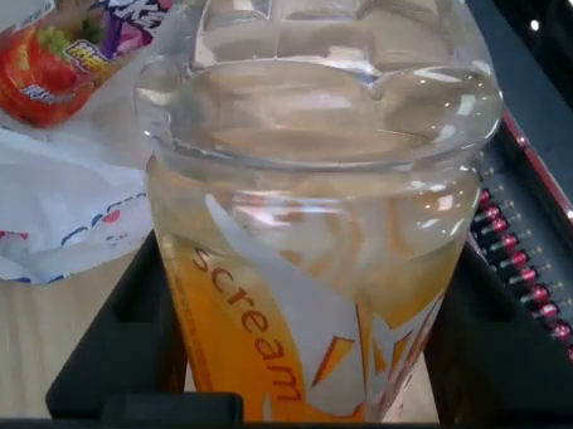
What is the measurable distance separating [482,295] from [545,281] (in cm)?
182.3

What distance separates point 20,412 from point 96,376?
152 mm

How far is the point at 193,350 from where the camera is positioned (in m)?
0.09

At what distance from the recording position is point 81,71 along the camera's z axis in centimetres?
24.1

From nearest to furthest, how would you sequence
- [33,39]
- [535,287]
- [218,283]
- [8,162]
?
1. [218,283]
2. [8,162]
3. [33,39]
4. [535,287]

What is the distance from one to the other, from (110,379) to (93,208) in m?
0.15

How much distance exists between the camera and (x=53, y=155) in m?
0.17

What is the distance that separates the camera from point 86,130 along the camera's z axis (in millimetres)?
293

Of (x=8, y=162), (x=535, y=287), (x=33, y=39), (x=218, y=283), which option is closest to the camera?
(x=218, y=283)

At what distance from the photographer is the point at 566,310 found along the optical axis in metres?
1.58

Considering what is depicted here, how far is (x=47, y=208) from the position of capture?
17.9 cm

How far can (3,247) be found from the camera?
0.559 feet

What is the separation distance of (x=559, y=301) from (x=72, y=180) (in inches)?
72.21

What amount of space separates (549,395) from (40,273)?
0.618ft

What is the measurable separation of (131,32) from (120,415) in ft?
0.74

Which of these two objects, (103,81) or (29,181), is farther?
(103,81)

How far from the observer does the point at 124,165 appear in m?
0.31

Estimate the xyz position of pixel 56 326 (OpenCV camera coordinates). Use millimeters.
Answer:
(-120, 59, 210)

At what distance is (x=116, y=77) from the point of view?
0.30 metres

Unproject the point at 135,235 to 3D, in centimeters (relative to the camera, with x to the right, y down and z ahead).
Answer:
(-8.7, 1.3, 23.4)

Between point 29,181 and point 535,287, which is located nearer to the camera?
point 29,181

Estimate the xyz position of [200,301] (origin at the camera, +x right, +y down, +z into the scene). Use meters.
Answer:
(-0.016, 0.017, 0.078)

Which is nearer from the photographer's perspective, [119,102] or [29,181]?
[29,181]
